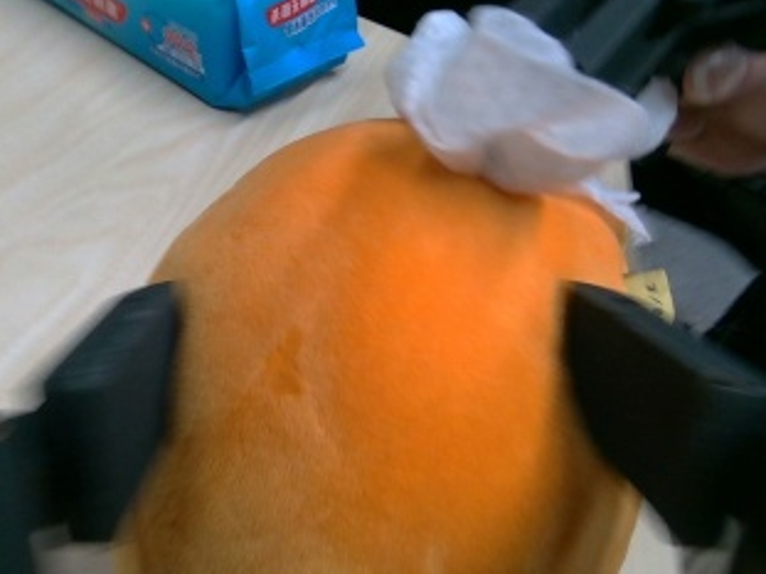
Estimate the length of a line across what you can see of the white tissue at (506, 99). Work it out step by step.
True span: about 4.3 cm
Edges: (398, 58), (644, 152)
Apparent span = sqrt((644 - 398)^2 + (152 - 58)^2) = 263 px
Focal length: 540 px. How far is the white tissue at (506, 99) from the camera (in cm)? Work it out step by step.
Depth = focal length * true span / apparent span = 540 * 4.3 / 263 = 8.8 cm
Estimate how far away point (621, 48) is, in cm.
10.1
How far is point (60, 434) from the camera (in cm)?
6.0
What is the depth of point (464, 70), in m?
0.087
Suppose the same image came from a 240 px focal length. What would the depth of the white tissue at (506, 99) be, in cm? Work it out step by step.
Depth = focal length * true span / apparent span = 240 * 4.3 / 263 = 3.9 cm
